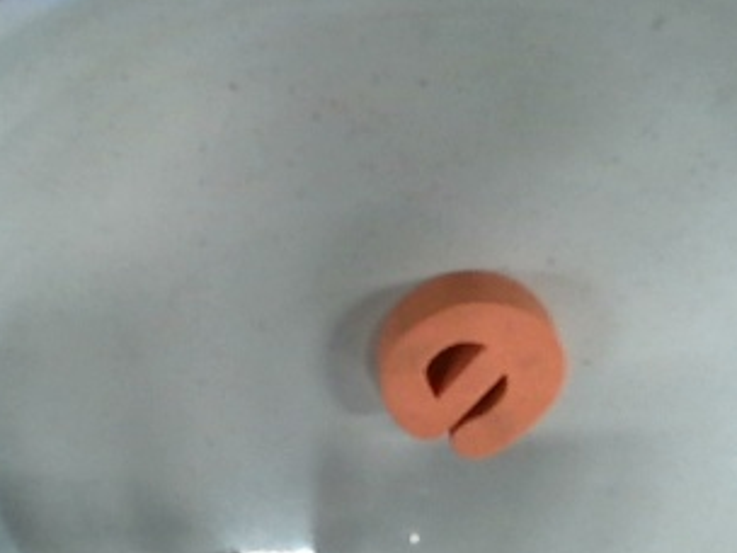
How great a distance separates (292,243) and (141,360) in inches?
1.16

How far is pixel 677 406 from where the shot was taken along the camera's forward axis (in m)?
0.146

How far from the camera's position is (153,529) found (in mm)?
153

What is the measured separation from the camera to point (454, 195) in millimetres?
123

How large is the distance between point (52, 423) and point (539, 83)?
0.086 meters

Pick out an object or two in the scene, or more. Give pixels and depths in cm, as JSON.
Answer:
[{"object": "beige plate", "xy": [692, 90], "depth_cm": 11.6}]

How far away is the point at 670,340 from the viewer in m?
0.139

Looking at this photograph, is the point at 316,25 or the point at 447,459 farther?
the point at 447,459

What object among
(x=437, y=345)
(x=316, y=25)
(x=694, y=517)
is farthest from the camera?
(x=694, y=517)

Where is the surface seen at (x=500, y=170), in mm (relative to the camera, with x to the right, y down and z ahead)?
(17, -13, 122)

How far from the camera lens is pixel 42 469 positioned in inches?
5.67

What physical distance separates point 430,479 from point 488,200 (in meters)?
0.050

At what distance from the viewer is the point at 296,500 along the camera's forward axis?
0.152 metres

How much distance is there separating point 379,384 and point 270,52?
1.96 inches

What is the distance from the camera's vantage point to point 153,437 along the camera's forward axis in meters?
0.142

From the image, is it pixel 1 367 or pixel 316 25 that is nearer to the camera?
pixel 316 25

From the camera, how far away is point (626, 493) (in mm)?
155

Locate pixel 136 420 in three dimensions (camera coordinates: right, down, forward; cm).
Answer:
(-3.5, 2.2, 14.0)
